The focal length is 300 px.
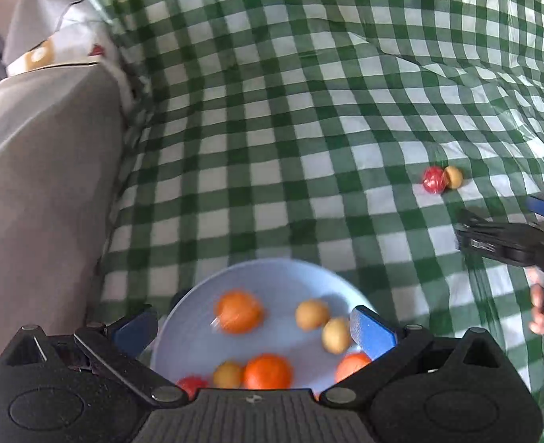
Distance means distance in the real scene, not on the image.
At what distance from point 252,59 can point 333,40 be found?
13.0 centimetres

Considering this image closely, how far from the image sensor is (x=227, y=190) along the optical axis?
32.5 centimetres

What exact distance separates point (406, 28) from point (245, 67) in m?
0.280

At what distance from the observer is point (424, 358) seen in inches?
3.12

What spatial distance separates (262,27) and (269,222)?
310 millimetres

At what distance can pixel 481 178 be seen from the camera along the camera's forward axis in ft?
0.981

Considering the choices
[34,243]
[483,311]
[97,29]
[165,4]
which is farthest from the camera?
[165,4]

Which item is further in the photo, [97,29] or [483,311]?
[97,29]

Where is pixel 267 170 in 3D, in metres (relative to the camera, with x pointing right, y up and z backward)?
(-0.005, 0.059, -0.335)

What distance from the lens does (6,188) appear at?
18.0cm

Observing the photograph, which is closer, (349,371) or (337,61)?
(349,371)

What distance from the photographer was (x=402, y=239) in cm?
27.8

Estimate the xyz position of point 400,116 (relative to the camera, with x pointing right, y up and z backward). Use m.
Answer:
(0.176, 0.145, -0.359)

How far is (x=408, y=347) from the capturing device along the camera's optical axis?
79mm

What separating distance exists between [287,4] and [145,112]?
273mm

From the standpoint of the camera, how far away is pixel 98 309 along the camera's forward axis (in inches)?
10.28

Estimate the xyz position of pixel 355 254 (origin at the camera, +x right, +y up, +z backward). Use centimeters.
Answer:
(8.0, -3.1, -27.5)

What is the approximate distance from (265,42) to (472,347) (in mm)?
459

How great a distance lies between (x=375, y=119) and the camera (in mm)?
356

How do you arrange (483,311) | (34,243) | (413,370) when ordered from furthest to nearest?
(483,311) → (34,243) → (413,370)

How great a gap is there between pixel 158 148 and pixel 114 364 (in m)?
0.356

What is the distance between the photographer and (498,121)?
13.42 inches

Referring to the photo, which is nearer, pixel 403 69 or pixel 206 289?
pixel 206 289
